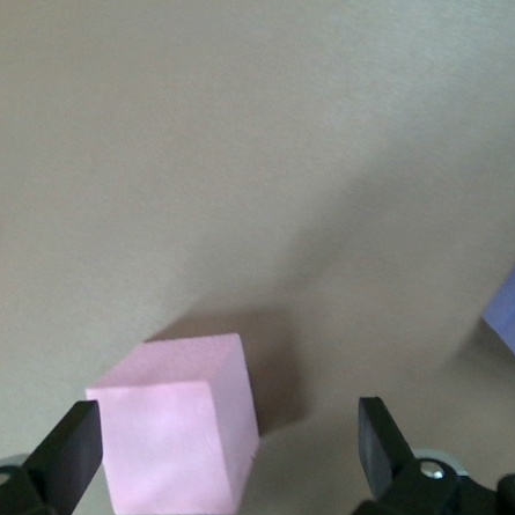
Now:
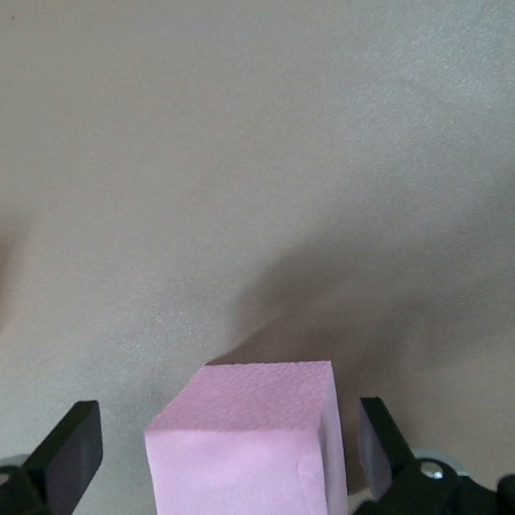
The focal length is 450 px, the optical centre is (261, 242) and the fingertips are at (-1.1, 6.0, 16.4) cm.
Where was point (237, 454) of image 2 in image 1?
[153, 402]
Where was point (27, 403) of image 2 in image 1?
[2, 384]
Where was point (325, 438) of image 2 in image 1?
[222, 387]
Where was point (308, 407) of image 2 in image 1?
[208, 366]
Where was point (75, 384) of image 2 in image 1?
[41, 366]
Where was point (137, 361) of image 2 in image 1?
[88, 343]
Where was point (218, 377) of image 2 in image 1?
[150, 351]
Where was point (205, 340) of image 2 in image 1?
[141, 323]
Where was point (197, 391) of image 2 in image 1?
[132, 362]
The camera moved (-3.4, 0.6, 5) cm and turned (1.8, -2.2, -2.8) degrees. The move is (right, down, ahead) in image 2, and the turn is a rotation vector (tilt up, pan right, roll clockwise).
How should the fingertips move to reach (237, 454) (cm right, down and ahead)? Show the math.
Match in image 1: (153, 402)
Lens distortion: small
Without the rotation = (153, 402) rotated by (-1.8, 2.2, 2.8) degrees = (162, 412)
Parallax in x = 162 - 237 = -75 px
Pixels from centre = 162 - 261 = -99 px
Depth = (focal length * move right - pixels from centre * move ahead) / parallax = (450 * (-3.4) - (-99) * 5) / (-75) = (-1530 - (-495)) / (-75) = -1035 / (-75) = 13.8 cm
Right of the camera = (x - centre x) * depth / focal length = (237 - 261) * 13.8 / 450 = -0.7 cm
Down from the camera = (y - centre y) * depth / focal length = (454 - 242) * 13.8 / 450 = 6.5 cm
From the fingertips = (right, down, depth) - fingertips = (-0.7, 6.5, 13.8) - (-1.1, 6.0, 16.4) = (0.4, 0.5, -2.6) cm
Would closing now pinch that exact spot? maybe
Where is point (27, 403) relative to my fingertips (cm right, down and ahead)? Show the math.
Match in image 1: (2, 384)
Lens distortion: small
Without the rotation = (2, 384) rotated by (-1.8, 2.2, 2.8) degrees = (15, 384)
Parallax in y = 384 - 403 = -19 px
Pixels from centre = 384 - 242 = 142 px
Depth = (focal length * move down - pixels from centre * move ahead) / parallax = (450 * 0.6 - 142 * 5) / (-19) = (270 - 710) / (-19) = -440 / (-19) = 23.2 cm
Right of the camera: about -12.2 cm
Down from the camera: about 8.4 cm
From the fingertips = (right, down, depth) - fingertips = (-12.2, 8.4, 23.2) - (-1.1, 6.0, 16.4) = (-11.1, 2.4, 6.8) cm
Would closing now pinch that exact spot? no
